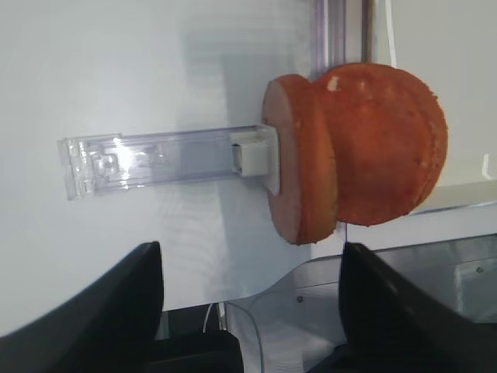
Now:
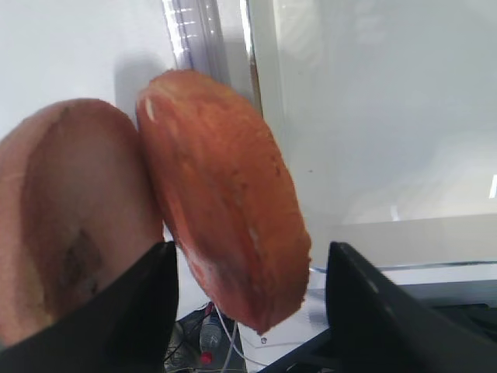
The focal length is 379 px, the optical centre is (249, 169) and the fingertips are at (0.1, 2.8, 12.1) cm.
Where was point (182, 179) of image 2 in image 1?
[356, 120]
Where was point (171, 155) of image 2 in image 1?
[349, 108]
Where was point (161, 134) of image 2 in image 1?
[341, 96]
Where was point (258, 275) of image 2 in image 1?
[429, 151]
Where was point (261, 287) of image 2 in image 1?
[429, 160]
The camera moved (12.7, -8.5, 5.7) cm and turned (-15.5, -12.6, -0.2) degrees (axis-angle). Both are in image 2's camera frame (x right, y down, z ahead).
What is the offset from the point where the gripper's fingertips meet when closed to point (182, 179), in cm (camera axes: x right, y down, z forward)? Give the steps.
Match in image 1: (356, 120)
Lens distortion: small
Without the rotation = (356, 120) rotated by (15.5, 12.6, 0.2) degrees = (468, -1)
Disparity in x = 468 - 182 = 286 px
Pixels from centre = 468 - 249 = 219 px
Depth = (focal length · move right - pixels from centre · move ahead) / disparity = (379 · 12.7 - 219 · 5.7) / 286 = (4813.3 - 1248.3) / 286 = 3565 / 286 = 12.5 cm
Right of the camera = (x - centre x) · depth / focal length = (182 - 249) · 12.5 / 379 = -2.2 cm
Down from the camera = (y - centre y) · depth / focal length = (179 - 169) · 12.5 / 379 = 0.3 cm
Offset = (right, down, depth) - fingertips = (-2.2, 0.3, 12.5) - (0.1, 2.8, 12.1) = (-2.3, -2.5, 0.4) cm
Between the fingers? no
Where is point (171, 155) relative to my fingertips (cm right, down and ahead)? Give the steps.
Match in image 1: (349, 108)
Lens distortion: small
Without the rotation = (349, 108) rotated by (15.5, 12.6, 0.2) degrees = (461, -16)
Disparity in x = 461 - 171 = 290 px
Pixels from centre = 461 - 249 = 212 px
Depth = (focal length · move right - pixels from centre · move ahead) / disparity = (379 · 12.7 - 212 · 5.7) / 290 = (4813.3 - 1208.4) / 290 = 3604.9 / 290 = 12.4 cm
Right of the camera = (x - centre x) · depth / focal length = (171 - 249) · 12.4 / 379 = -2.6 cm
Down from the camera = (y - centre y) · depth / focal length = (155 - 169) · 12.4 / 379 = -0.5 cm
Offset = (right, down, depth) - fingertips = (-2.6, -0.5, 12.4) - (0.1, 2.8, 12.1) = (-2.7, -3.3, 0.3) cm
Between the fingers? no
